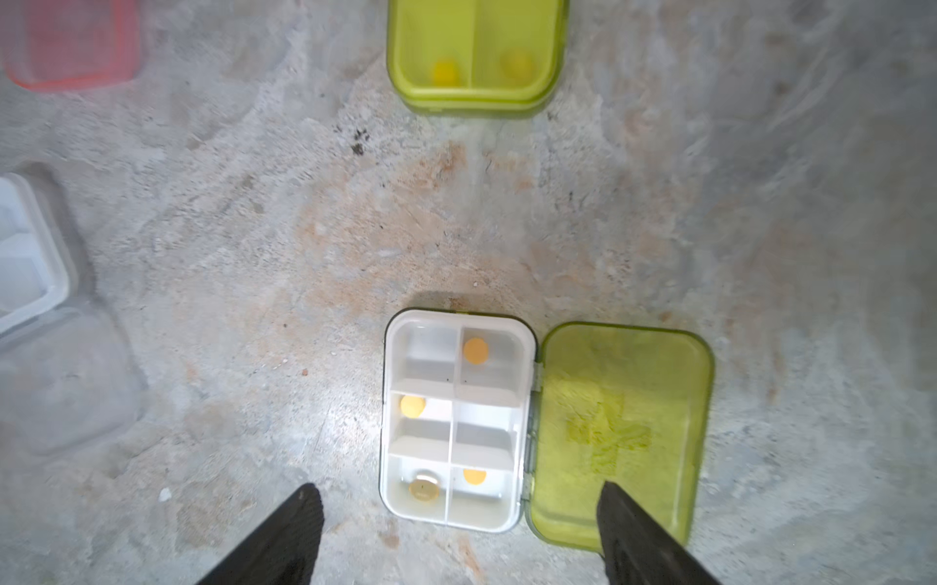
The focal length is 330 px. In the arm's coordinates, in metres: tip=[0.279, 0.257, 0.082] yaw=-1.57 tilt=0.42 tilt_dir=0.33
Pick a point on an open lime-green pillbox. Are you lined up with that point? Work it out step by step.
Open lime-green pillbox: pixel (457, 420)
Spot straight below the gripper: (476, 409)
Gap right in the picture: about -0.010 m
Gap up in the picture: about -0.005 m
Picture right, in the arm's axes = (cos(yaw), sin(yaw)) = (cos(-1.57), sin(-1.57)) = (0.001, -1.000)
Picture up, in the arm's axes = (-sin(yaw), cos(yaw)) = (1.000, 0.001)
Move = gap right * picture right + gap up * picture up = -0.010 * (0.001, -1.000) + (-0.005) * (1.000, 0.001) = (-0.005, 0.010) m
Target = tip + move = (0.279, 0.257) + (-0.005, 0.010) = (0.274, 0.267) m
Length of the move = sqrt((-0.005)^2 + 0.010^2) = 0.011 m
Lined up (within 0.02 m)? 0.011 < 0.02, so yes
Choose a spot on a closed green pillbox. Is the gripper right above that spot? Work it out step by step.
Closed green pillbox: pixel (477, 54)
Spot straight below the gripper: (476, 409)
Gap right in the picture: about 0.001 m
Gap up in the picture: about 0.143 m
Picture right, in the arm's axes = (cos(yaw), sin(yaw)) = (cos(-1.57), sin(-1.57)) = (0.001, -1.000)
Picture up, in the arm's axes = (-sin(yaw), cos(yaw)) = (1.000, 0.001)
Move = gap right * picture right + gap up * picture up = 0.001 * (0.001, -1.000) + 0.143 * (1.000, 0.001) = (0.143, -0.001) m
Target = tip + move = (0.279, 0.257) + (0.143, -0.001) = (0.422, 0.256) m
Length of the move = sqrt(0.143^2 + (-0.001)^2) = 0.143 m
Lined up (within 0.02 m)? 0.143 >= 0.02, so no
